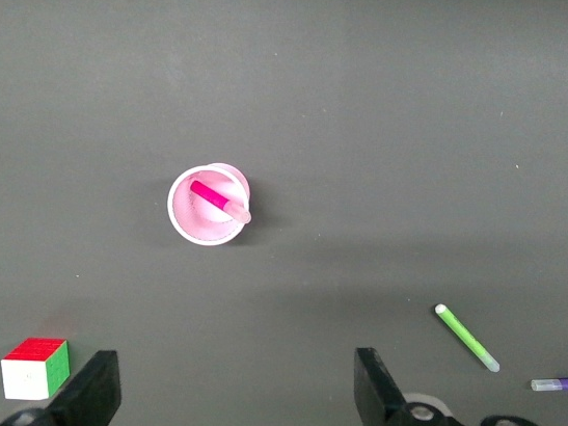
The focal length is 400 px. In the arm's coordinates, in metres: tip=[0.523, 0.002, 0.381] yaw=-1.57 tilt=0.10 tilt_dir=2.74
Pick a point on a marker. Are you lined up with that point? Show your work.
Marker: at (220, 203)
Going straight down, the gripper lands at: (267, 219)
Error right in the picture ≈ -0.052 m
Error up in the picture ≈ 0.032 m
Picture right, in the arm's axes = (cos(yaw), sin(yaw)) = (cos(-1.57), sin(-1.57)) = (0.001, -1.000)
Picture up, in the arm's axes = (-sin(yaw), cos(yaw)) = (1.000, 0.001)
Move = error right × picture right + error up × picture up = -0.052 × (0.001, -1.000) + 0.032 × (1.000, 0.001) = (0.032, 0.052) m
Target = tip + move = (0.523, 0.002) + (0.032, 0.052) = (0.555, 0.054) m
Length of the move = √(0.032² + 0.052²) = 0.061 m
Lined up (within 0.02 m)? 0.061 ≥ 0.02, so no
